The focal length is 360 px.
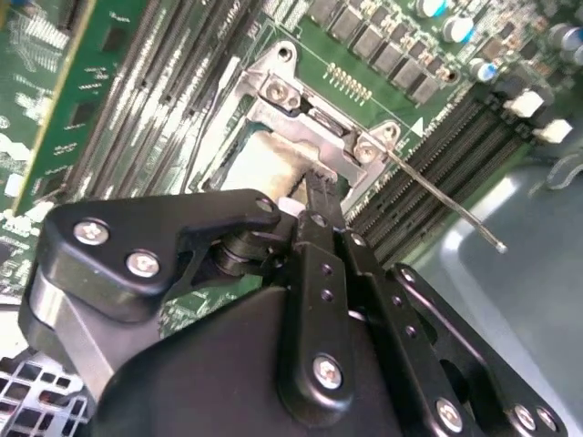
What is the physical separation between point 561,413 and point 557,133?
0.103 meters

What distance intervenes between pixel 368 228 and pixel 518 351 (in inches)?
3.20

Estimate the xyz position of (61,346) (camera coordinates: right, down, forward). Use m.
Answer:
(-0.046, 0.026, 0.073)

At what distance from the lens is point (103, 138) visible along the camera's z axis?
0.150m

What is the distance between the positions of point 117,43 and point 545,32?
6.31 inches

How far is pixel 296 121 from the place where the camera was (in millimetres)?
147

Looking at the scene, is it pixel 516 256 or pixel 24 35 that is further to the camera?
pixel 516 256

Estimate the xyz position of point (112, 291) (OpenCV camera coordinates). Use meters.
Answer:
(-0.031, 0.013, 0.063)

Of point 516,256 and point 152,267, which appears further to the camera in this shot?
point 516,256

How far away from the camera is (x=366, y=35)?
0.427ft

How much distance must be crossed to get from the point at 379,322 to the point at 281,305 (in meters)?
0.025

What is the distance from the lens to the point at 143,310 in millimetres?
67

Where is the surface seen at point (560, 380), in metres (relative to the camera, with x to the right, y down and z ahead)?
(0.091, 0.055, 0.120)

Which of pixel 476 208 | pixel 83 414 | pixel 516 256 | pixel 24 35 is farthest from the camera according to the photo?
pixel 83 414

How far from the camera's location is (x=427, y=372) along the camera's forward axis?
73 mm

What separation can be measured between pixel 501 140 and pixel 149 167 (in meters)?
0.157

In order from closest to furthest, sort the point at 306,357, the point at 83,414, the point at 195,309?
the point at 306,357, the point at 195,309, the point at 83,414

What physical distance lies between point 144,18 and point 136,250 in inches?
3.89

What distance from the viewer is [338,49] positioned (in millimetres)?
139

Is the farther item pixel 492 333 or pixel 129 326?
pixel 492 333

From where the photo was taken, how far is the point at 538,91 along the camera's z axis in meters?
0.146

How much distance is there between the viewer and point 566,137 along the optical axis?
156 millimetres

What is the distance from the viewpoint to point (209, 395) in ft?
0.183
